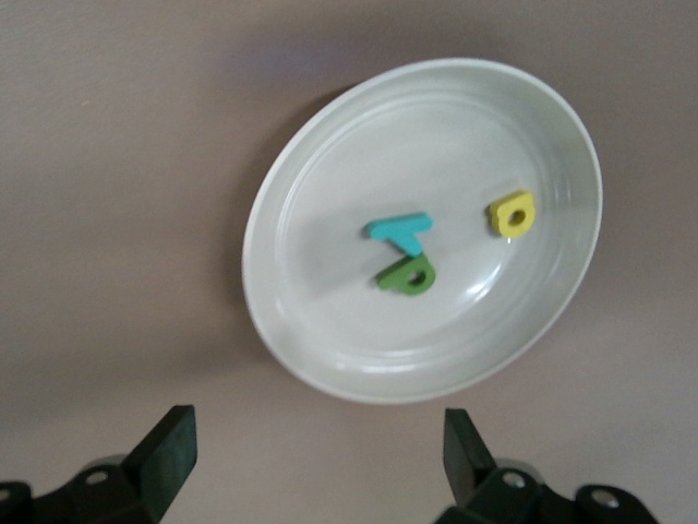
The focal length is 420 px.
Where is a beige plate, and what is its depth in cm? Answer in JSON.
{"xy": [327, 361], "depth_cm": 25.2}
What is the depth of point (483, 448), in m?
0.120
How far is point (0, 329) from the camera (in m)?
0.217
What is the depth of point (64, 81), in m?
0.174
